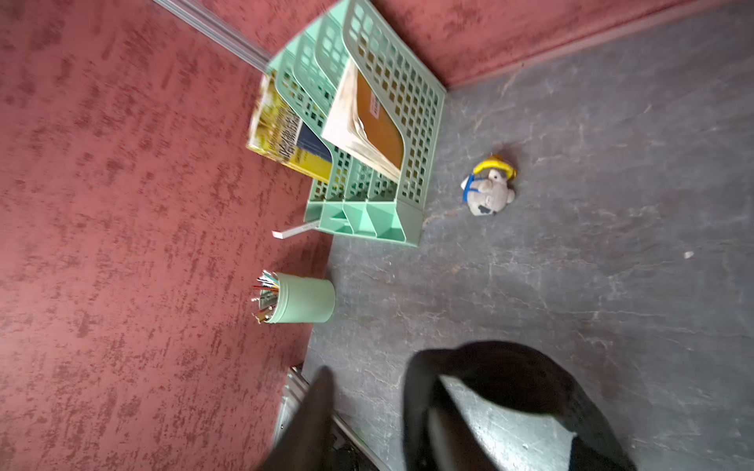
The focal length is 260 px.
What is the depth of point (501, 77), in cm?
48.7
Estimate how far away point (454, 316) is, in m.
0.454
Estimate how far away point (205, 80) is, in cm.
57.9
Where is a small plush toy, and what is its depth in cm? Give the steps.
Position in the image: (488, 193)
Edges: (475, 166), (504, 206)
Apparent size = √((504 − 475)² + (206 − 166)²) = 49 px
Physical size ≈ 7.4 cm
Depth = focal length × physical size / apparent size = 260 × 7.4 / 49 = 39.3 cm
